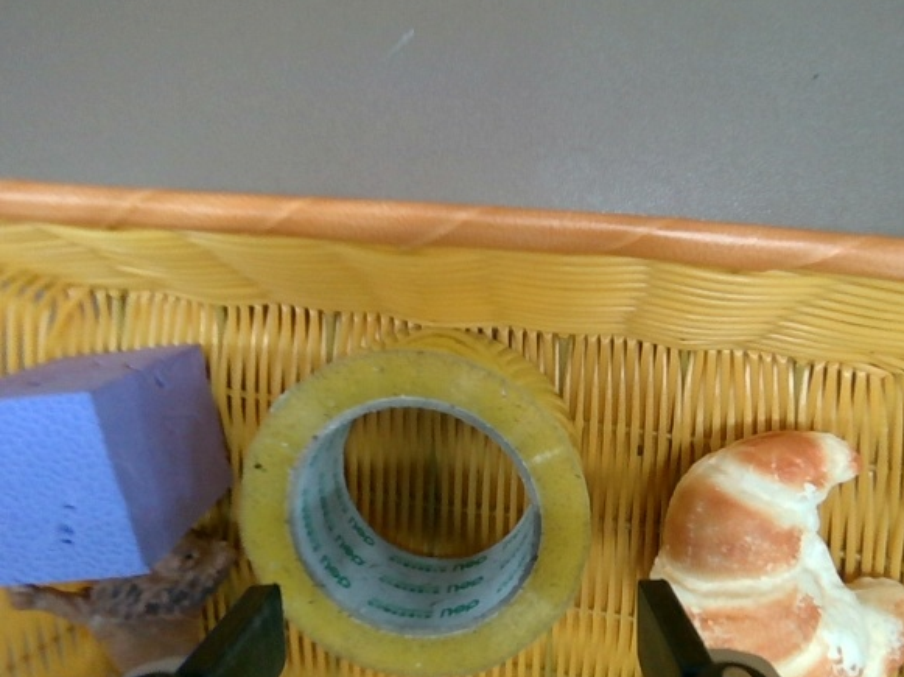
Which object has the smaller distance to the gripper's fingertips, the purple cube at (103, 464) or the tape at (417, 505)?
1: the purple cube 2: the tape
2
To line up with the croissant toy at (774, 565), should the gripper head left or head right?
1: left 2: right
2
